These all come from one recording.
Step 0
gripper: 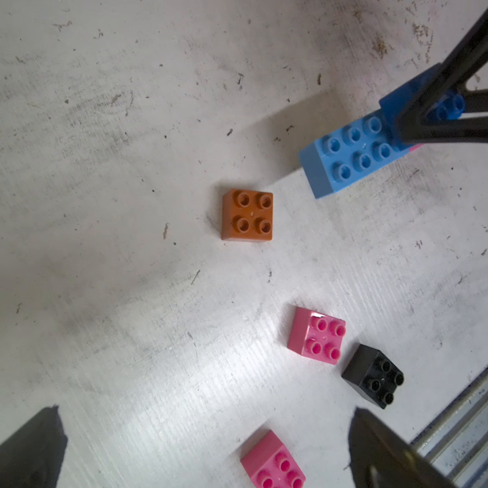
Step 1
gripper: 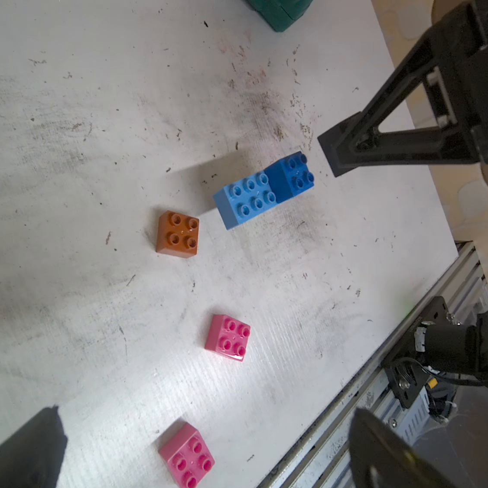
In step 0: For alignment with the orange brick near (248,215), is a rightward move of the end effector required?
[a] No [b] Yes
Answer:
[b] Yes
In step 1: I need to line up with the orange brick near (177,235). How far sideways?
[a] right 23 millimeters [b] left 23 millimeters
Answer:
[b] left 23 millimeters
